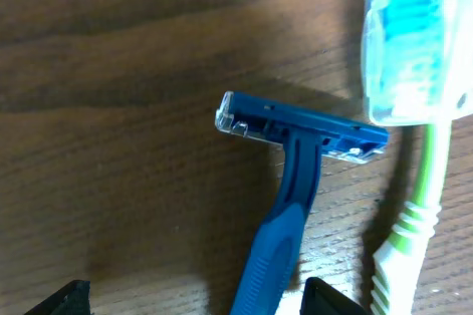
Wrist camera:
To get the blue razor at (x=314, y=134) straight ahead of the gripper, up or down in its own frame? Up.
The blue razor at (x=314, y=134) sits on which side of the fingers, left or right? Right.
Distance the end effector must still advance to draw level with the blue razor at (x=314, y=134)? About 6 mm.
